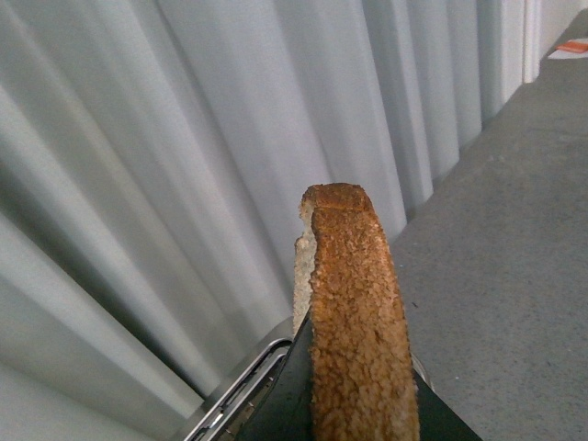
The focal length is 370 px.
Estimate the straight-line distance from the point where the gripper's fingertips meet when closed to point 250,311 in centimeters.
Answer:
41.0

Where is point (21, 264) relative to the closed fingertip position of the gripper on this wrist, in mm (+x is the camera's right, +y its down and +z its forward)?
(-217, 8, 177)

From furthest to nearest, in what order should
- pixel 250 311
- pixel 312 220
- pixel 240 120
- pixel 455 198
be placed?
pixel 455 198 > pixel 250 311 > pixel 240 120 > pixel 312 220

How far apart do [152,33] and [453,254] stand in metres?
0.496

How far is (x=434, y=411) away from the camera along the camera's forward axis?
0.061 metres

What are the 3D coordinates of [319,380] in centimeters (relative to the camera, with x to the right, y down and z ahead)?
(0.5, 2.9, 6.7)

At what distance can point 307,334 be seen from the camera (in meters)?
0.078

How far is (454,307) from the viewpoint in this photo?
1.625 feet

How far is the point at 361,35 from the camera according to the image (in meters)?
0.465

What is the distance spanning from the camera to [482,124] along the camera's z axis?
32.57 inches

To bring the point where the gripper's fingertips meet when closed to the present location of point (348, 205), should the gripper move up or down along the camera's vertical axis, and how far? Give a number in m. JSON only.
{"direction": "up", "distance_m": 0.027}

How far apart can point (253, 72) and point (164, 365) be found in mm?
338

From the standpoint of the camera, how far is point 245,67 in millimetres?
405

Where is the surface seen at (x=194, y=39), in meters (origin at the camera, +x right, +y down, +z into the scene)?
(-0.108, -0.200, 0.394)

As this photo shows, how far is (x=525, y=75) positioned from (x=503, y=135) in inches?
10.03

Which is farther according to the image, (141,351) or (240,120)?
(240,120)

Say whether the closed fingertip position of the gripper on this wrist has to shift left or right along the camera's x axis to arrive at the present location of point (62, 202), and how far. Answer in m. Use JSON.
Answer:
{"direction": "left", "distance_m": 0.202}

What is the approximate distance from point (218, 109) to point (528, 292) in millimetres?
456

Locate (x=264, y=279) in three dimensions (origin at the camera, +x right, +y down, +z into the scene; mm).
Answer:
(-38, 70, 463)

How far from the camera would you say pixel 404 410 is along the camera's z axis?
0.200ft

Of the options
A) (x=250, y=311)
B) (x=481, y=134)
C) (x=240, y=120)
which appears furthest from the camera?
(x=481, y=134)

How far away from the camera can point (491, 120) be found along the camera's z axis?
0.845 m

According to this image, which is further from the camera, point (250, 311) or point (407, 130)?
point (407, 130)

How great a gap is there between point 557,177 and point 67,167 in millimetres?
713

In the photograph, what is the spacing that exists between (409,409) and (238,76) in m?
0.410

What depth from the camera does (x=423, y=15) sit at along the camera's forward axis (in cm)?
56.4
